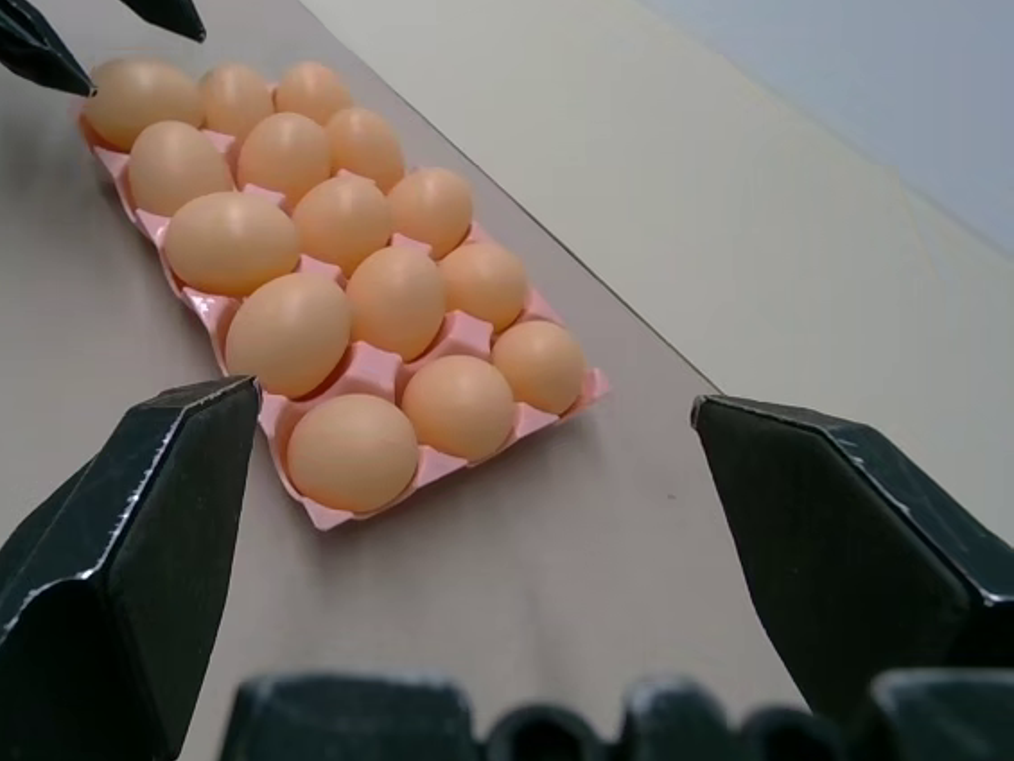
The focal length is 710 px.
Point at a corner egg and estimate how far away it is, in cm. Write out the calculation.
Pixel: (178, 167)
Opposite edges: (130, 183), (214, 147)
Apparent span = √((214 - 130)² + (183 - 147)²) = 91 px
Actual span ≈ 3.9 cm
Distance = focal length · actual span / apparent span = 710 · 3.9 / 91 = 30.4 cm
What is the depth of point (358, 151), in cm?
33.7
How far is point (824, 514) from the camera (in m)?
0.07
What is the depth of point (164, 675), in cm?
6.5
